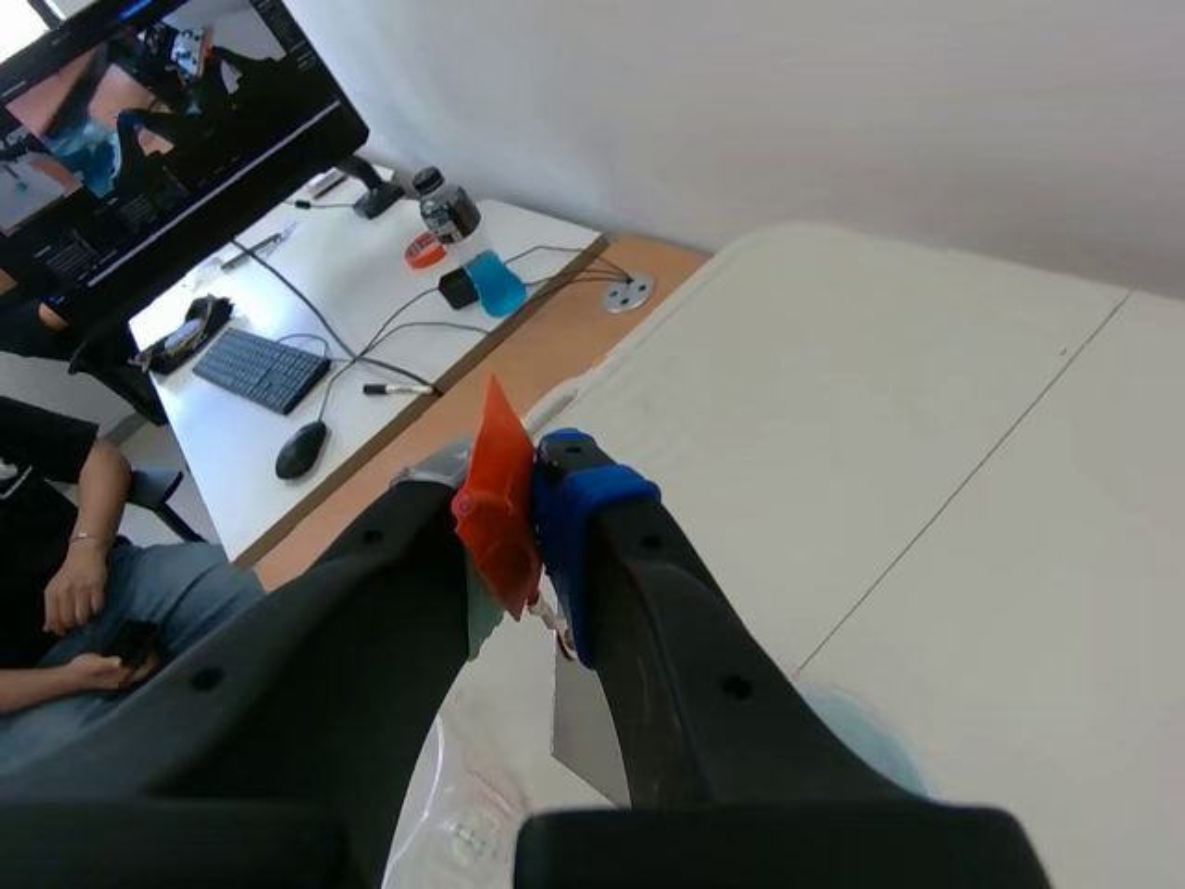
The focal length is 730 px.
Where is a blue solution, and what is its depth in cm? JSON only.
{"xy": [500, 287], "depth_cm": 103.2}
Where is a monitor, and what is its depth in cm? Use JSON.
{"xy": [162, 121], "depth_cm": 113.2}
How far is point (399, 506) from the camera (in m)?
0.100
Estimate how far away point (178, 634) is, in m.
1.177
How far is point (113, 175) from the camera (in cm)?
112.8
